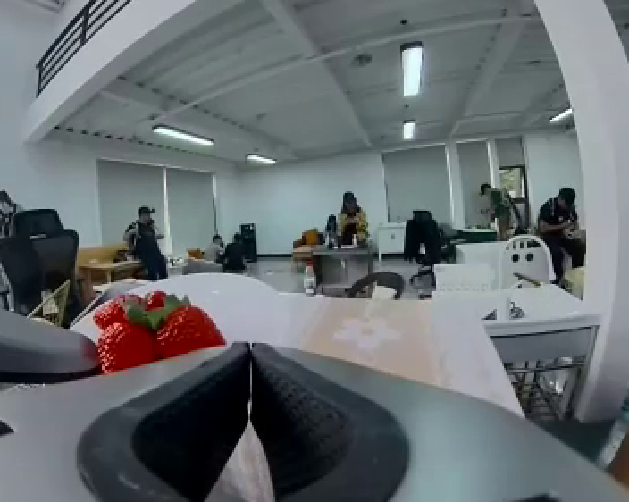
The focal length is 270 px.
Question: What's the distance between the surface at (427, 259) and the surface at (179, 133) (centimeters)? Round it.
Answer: approx 416 cm

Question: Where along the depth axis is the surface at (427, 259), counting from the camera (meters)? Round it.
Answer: It's 4.19 m away.

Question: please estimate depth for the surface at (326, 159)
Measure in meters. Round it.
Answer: 5.52 m from the camera.

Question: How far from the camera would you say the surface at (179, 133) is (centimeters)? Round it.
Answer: The surface at (179, 133) sits about 323 cm away.

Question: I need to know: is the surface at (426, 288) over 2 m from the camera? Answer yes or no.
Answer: yes

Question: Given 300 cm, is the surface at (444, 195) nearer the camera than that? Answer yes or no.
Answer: no

